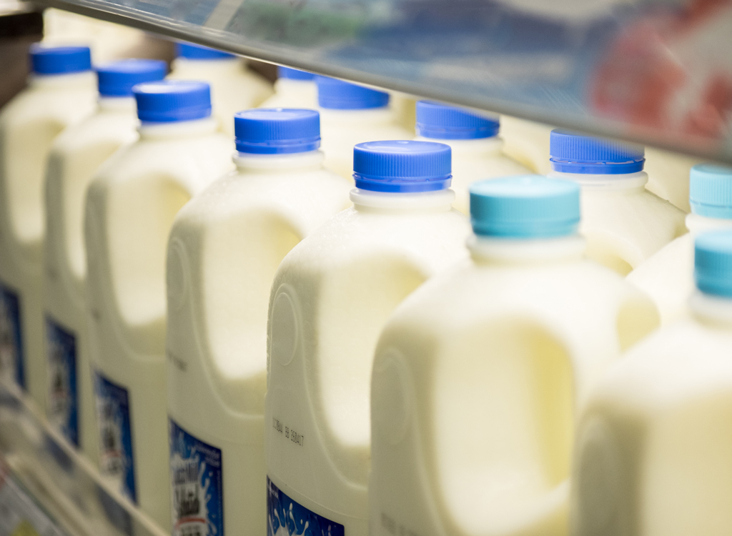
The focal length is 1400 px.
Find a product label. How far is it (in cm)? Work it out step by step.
Pixel: (115, 434)
Edge pixels: (100, 374), (129, 499)
Apparent span = √((129 - 100)² + (499 - 374)²) = 128 px
Real span ≈ 7.2 cm
Distance from the camera = focal length · real span / apparent span = 1400 · 7.2 / 128 = 78.8 cm
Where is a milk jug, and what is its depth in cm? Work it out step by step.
Pixel: (139, 278)
Edge pixels: (121, 490), (164, 84)
Apparent span = √((164 - 121)² + (490 - 84)²) = 408 px
Real span ≈ 22.1 cm
Distance from the camera = focal length · real span / apparent span = 1400 · 22.1 / 408 = 75.8 cm
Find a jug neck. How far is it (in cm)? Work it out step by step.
Pixel: (526, 250)
Edge pixels: (470, 250), (585, 247)
Apparent span = √((585 - 470)² + (250 - 247)²) = 115 px
Real span ≈ 4.1 cm
Distance from the camera = focal length · real span / apparent span = 1400 · 4.1 / 115 = 49.9 cm
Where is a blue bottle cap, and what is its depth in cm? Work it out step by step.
Pixel: (524, 207)
Edge pixels: (470, 207), (578, 207)
Apparent span = 578 - 470 = 108 px
Real span ≈ 3.9 cm
Distance from the camera = focal length · real span / apparent span = 1400 · 3.9 / 108 = 50.6 cm
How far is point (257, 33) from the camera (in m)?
0.53
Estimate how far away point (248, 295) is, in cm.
66.2
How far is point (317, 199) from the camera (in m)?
0.65
